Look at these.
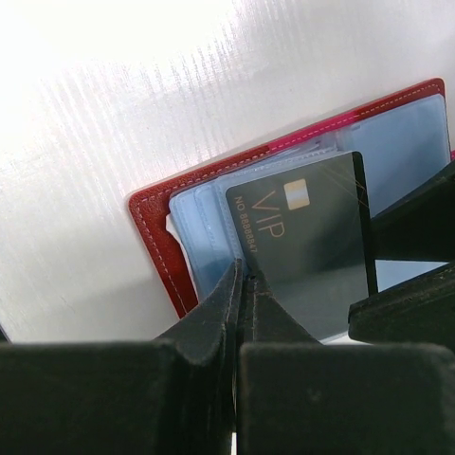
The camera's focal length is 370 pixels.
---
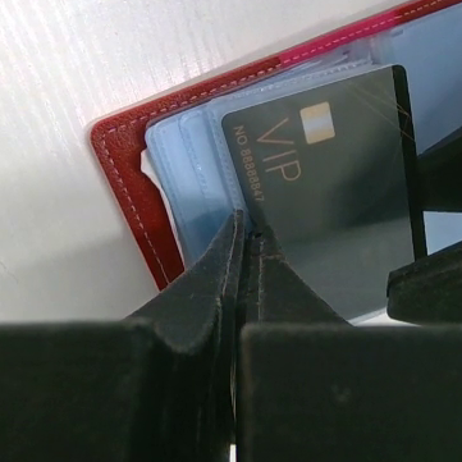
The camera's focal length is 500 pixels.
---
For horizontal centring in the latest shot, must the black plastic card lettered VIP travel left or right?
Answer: left
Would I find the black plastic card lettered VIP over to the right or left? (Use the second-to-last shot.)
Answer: right
